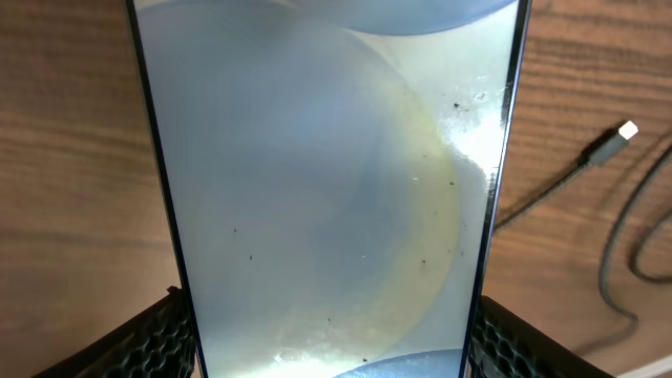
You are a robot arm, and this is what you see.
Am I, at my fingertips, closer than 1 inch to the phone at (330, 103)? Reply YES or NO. NO
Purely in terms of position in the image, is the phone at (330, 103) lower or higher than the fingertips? higher
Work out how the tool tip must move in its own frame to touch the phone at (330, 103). 0.1 cm left, 5.6 cm up and 0.5 cm forward
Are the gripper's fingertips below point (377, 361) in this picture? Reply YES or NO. NO
